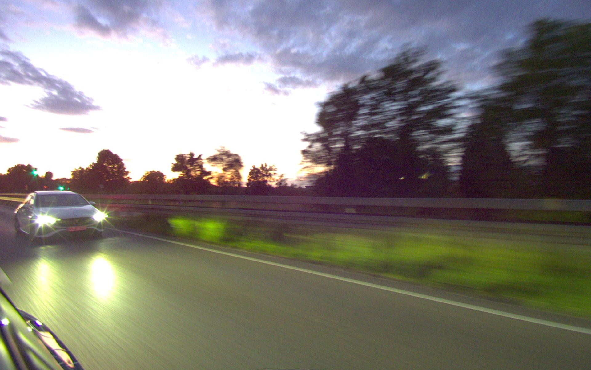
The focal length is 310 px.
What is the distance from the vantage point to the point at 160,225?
35.6 ft

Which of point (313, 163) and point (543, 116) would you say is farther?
point (313, 163)

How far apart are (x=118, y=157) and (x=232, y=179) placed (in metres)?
54.8

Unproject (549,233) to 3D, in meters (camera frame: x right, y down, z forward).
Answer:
(4.42, 0.82, 5.26)

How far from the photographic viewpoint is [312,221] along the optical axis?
780 centimetres

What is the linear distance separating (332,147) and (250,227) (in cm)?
1376

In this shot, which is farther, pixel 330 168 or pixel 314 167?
pixel 314 167

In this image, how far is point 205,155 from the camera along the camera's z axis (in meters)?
33.9

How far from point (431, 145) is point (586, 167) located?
7.69 metres

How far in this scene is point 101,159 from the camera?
72.8m

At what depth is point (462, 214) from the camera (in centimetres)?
612

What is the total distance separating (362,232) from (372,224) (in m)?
0.90

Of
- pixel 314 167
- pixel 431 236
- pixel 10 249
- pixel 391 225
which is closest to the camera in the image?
pixel 431 236

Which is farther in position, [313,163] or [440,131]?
[313,163]

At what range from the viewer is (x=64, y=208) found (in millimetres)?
10614

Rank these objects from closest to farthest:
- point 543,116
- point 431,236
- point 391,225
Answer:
point 431,236 → point 391,225 → point 543,116

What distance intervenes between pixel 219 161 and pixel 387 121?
62.6ft

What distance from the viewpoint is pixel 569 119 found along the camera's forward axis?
14.3 meters

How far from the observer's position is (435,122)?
19.1 metres

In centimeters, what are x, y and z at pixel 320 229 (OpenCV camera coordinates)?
(86, 127, 888)

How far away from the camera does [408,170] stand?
20998mm

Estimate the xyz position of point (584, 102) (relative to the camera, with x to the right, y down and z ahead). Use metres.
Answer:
(13.58, -3.64, 14.20)

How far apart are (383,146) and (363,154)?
1.93m
